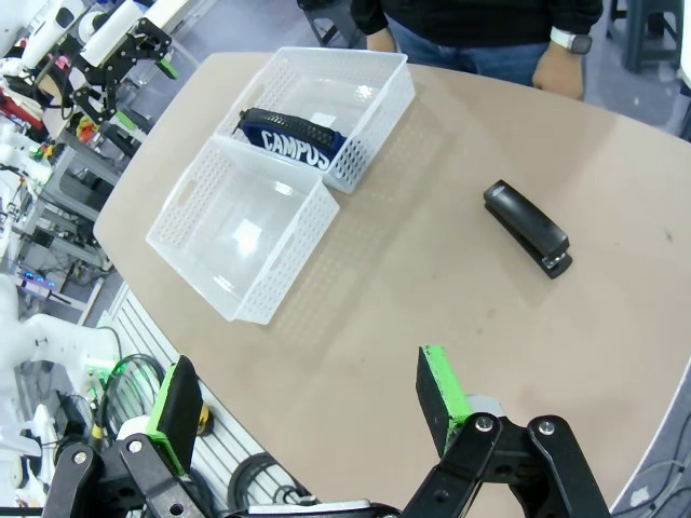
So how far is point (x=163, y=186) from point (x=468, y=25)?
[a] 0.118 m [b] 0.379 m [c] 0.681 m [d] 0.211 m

c

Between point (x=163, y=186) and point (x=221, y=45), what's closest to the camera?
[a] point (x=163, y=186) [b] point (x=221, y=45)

a

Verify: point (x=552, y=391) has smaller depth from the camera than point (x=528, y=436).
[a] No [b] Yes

a

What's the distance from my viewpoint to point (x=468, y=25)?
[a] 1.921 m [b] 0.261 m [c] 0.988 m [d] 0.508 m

d

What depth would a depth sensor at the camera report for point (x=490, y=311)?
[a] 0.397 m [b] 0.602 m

a

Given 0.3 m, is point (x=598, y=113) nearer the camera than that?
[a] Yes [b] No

b

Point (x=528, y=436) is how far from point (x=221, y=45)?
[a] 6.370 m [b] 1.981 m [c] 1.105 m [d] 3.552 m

d

